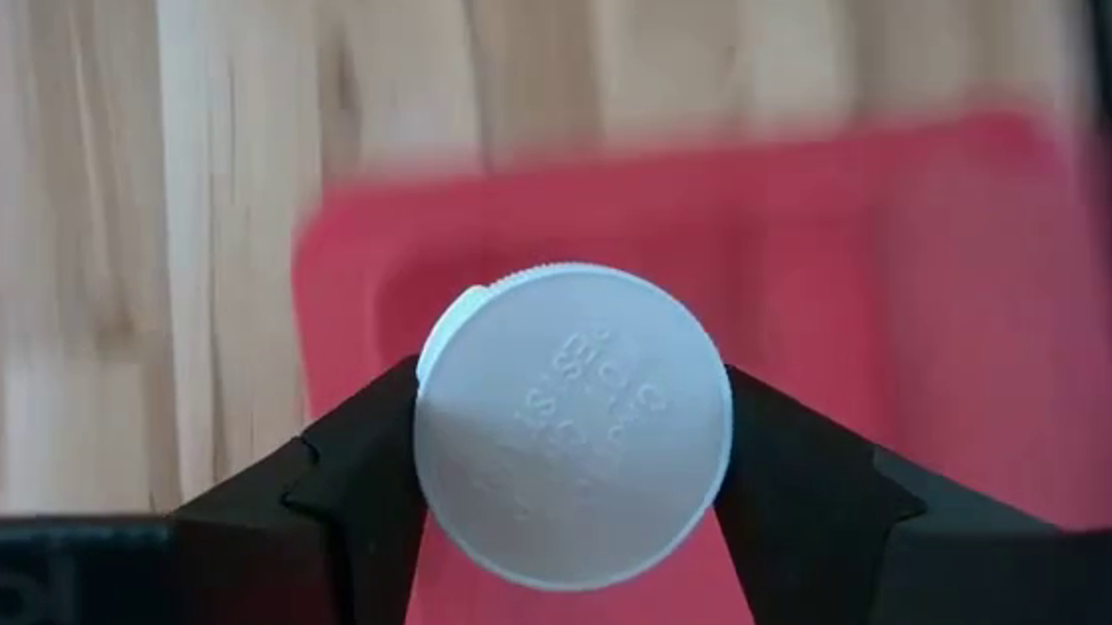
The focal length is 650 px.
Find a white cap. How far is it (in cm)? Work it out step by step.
Position in the image: (577, 416)
Edge pixels: (572, 265), (572, 590)
Size in the image = 590 − 265 = 325 px
Actual size ≈ 4.5 cm
Depth = focal length × actual size ÷ size in the image = 650 × 4.5 ÷ 325 = 9.0 cm
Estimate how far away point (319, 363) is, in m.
0.188
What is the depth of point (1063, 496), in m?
0.224
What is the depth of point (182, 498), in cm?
18.1
